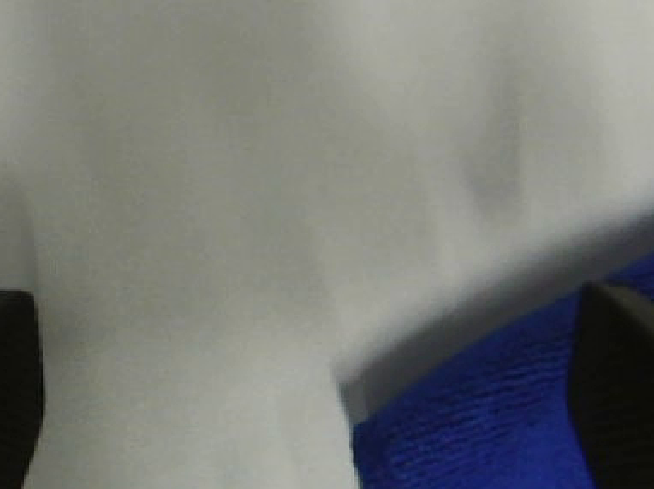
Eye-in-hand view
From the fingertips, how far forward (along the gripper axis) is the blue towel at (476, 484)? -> 1.5 cm.
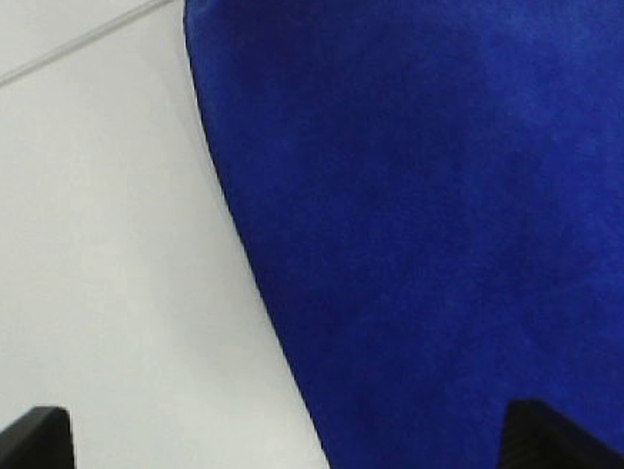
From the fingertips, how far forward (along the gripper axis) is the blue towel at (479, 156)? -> 16.0 cm.
